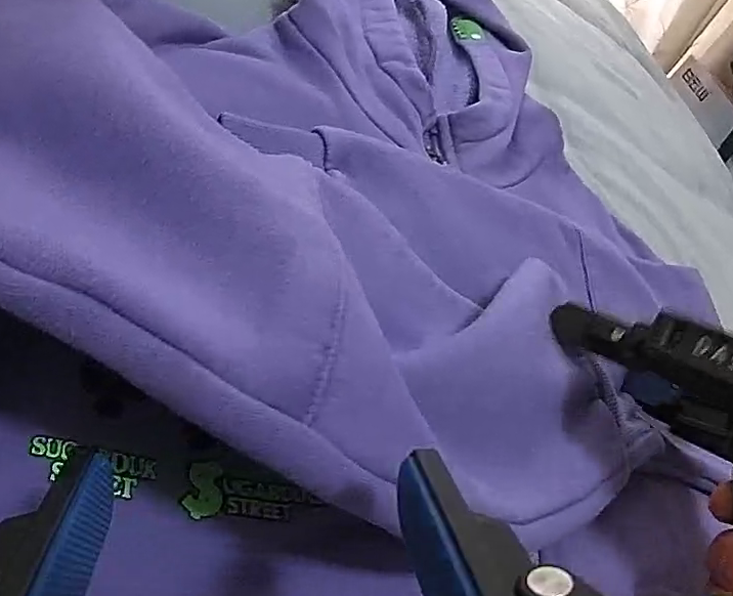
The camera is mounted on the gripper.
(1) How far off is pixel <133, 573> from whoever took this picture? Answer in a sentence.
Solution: In this image, the depth of pixel <133, 573> is roughly 0.154 m.
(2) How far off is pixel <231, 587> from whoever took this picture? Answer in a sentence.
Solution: In this image, the depth of pixel <231, 587> is roughly 0.167 m.
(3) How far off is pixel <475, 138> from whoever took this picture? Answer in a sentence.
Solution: In this image, the depth of pixel <475, 138> is roughly 0.415 m.
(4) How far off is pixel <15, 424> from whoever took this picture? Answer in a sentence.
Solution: In this image, the depth of pixel <15, 424> is roughly 0.159 m.
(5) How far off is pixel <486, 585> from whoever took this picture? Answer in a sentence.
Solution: In this image, the depth of pixel <486, 585> is roughly 0.083 m.
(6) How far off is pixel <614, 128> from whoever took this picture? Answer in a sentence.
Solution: In this image, the depth of pixel <614, 128> is roughly 0.708 m.
